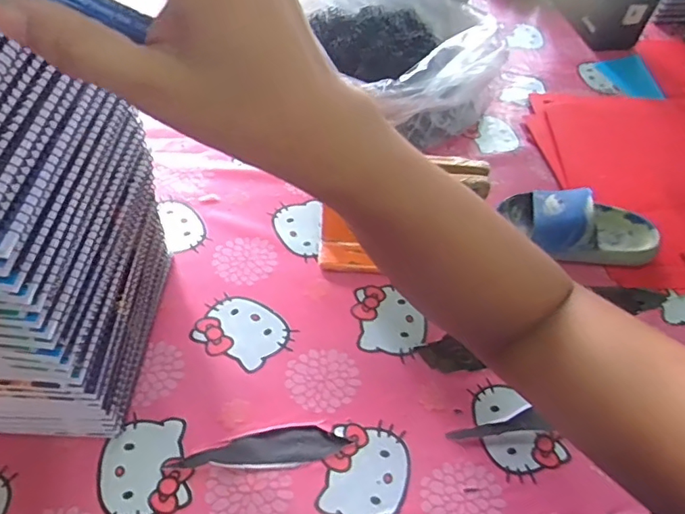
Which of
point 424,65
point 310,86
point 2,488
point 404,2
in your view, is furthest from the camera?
point 404,2

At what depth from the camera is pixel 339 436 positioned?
45.7 cm

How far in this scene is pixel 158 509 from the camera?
16.31 inches

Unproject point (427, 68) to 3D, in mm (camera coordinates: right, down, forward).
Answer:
(99, -219, 621)

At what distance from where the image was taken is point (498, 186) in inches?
25.36

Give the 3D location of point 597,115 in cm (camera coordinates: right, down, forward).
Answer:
(34.9, -19.3, 73.3)

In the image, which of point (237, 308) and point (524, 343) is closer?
point (524, 343)

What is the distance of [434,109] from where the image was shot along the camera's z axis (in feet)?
2.150

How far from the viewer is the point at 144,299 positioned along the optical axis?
475mm

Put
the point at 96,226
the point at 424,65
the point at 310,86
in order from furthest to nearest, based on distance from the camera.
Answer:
the point at 424,65
the point at 96,226
the point at 310,86

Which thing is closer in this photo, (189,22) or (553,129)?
(189,22)

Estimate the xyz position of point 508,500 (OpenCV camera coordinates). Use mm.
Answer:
(135, 199, 435)

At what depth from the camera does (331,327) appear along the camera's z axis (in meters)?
0.524

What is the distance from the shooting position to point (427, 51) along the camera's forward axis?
651 millimetres

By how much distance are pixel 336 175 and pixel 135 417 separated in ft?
1.105

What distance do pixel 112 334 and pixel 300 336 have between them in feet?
0.581

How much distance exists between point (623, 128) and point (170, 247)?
61.0 centimetres

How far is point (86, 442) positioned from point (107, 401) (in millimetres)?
70

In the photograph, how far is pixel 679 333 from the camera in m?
0.546

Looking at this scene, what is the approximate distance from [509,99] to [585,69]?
161 mm

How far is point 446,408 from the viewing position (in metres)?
0.481

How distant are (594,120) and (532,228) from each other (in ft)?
0.815

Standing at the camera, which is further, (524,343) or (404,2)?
(404,2)
